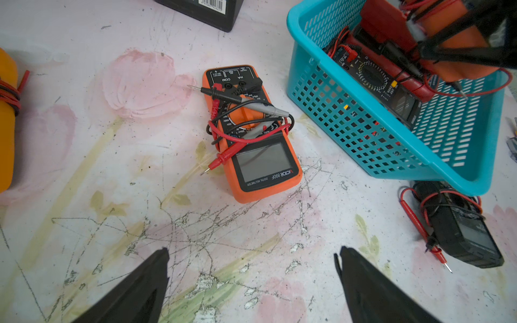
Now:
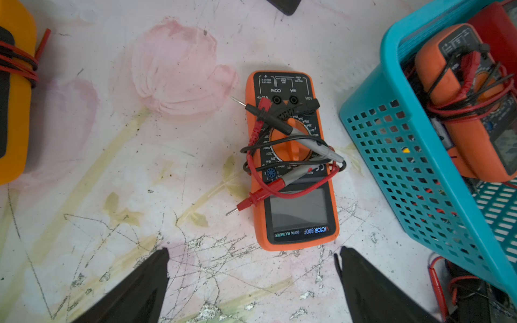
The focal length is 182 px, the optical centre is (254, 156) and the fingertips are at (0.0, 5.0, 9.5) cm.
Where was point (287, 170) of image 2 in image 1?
[246, 132]
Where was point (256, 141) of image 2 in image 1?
[217, 116]
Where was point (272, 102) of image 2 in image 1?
[225, 88]
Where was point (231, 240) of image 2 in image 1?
[215, 211]
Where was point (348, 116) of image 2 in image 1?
[291, 91]
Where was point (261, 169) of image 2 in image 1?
[224, 135]
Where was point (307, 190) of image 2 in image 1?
[263, 138]
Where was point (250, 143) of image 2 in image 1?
[212, 119]
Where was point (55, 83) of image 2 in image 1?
[35, 111]
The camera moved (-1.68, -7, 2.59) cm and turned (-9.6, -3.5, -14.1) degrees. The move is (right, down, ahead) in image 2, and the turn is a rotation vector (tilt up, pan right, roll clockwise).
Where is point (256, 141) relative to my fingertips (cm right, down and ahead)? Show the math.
Match in image 1: (217, 116)
Lens distortion: small
With the camera's turn undone = (217, 116) rotated by (9.6, 3.5, 14.1) degrees = (242, 76)
Parallax in y = 76 − 141 = -65 px
Pixels from centre = 76 − 156 = -80 px
Depth = (focal length × move down − pixels from centre × move ahead) ÷ parallax = (182 × (-7) − (-80) × 2.59) ÷ (-65) = (-1274 − (-207.2)) ÷ (-65) = -1066.8 ÷ (-65) = 16.4 cm
Right of the camera = (x − centre x) × depth ÷ focal length = (256 − 254) × 16.4 ÷ 182 = 0.2 cm
Down from the camera = (y − centre y) × depth ÷ focal length = (141 − 156) × 16.4 ÷ 182 = -1.4 cm
From the fingertips = (right, down, depth) − fingertips = (0.2, -1.4, 16.4) − (0.0, 5.0, 9.5) = (0.2, -6.4, 6.9) cm
Between the fingers? no
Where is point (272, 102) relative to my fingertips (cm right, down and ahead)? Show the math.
Match in image 1: (225, 88)
Lens distortion: small
With the camera's turn undone = (225, 88) rotated by (9.6, 3.5, 14.1) degrees = (257, 47)
Parallax in y = 47 − 102 = -55 px
Pixels from centre = 47 − 156 = -109 px
Depth = (focal length × move down − pixels from centre × move ahead) ÷ parallax = (182 × (-7) − (-109) × 2.59) ÷ (-55) = (-1274 − (-282.31)) ÷ (-55) = -991.69 ÷ (-55) = 18.0 cm
Right of the camera ≈ 1.8 cm
Down from the camera ≈ -5.0 cm
From the fingertips = (right, down, depth) − fingertips = (1.8, -5.0, 18.0) − (0.0, 5.0, 9.5) = (1.8, -10.0, 8.5) cm
Between the fingers? no
